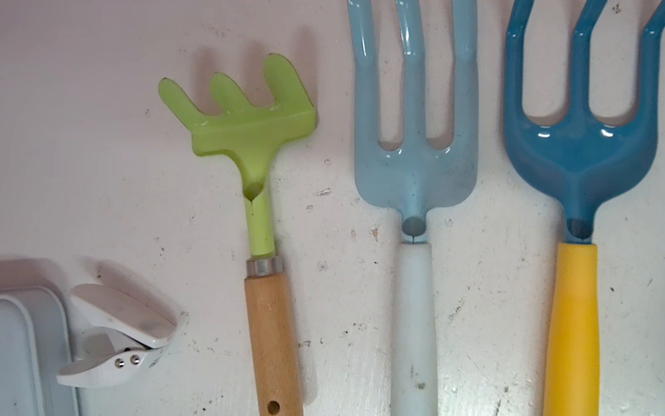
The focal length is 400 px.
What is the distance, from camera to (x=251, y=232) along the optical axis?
0.720 ft

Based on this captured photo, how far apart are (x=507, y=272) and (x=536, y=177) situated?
0.048 meters

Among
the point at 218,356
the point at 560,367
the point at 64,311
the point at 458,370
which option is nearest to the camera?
the point at 560,367

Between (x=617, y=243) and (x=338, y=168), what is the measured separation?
14.8 centimetres

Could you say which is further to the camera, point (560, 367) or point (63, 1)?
point (63, 1)

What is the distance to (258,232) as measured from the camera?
0.715 ft

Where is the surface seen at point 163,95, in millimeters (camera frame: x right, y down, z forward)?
(-83, -52, 213)

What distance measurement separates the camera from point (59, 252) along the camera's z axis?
0.871 feet

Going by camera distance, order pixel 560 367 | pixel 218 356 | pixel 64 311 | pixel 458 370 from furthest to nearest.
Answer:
pixel 64 311 → pixel 218 356 → pixel 458 370 → pixel 560 367

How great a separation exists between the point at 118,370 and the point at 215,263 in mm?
74

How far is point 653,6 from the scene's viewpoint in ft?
0.599

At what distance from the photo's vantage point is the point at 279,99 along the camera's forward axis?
0.693 ft

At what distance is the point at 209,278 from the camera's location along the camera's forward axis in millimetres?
242

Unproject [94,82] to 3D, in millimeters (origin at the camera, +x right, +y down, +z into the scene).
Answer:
(-139, -69, 256)

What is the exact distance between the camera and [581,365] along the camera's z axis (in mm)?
177

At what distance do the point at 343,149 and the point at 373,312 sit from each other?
0.085 m

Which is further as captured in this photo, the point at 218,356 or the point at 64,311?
the point at 64,311

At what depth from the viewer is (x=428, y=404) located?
0.192 meters

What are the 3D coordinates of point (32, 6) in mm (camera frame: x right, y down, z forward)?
(-177, -112, 265)

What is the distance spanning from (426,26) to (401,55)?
0.019m

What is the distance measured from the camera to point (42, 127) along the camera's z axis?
26.6 centimetres

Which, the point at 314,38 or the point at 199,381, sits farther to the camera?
the point at 199,381

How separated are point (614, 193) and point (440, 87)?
0.325ft
